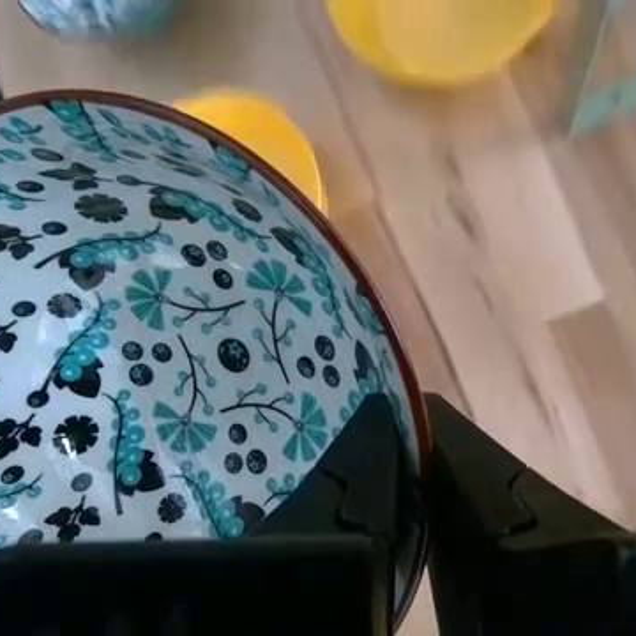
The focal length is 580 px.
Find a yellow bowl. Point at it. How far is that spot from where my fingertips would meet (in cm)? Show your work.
Where the fingertips would meet: at (411, 418), depth: about 10.9 cm
Yellow bowl: at (435, 43), depth: about 31.8 cm
Ahead = object depth - fingertip depth = 31.8 - 10.9 = 20.9 cm
Right of the fingertips: about 3.4 cm
Down from the fingertips: about -17.2 cm
Total distance = sqrt(ahead^2 + right^2 + down^2) = sqrt(20.9^2 + 3.4^2 + (-17.2)^2) = 27.3 cm
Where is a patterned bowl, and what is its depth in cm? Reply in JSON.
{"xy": [133, 341], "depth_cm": 15.5}
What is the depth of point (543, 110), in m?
0.31
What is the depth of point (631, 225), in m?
0.29
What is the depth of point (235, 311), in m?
0.14
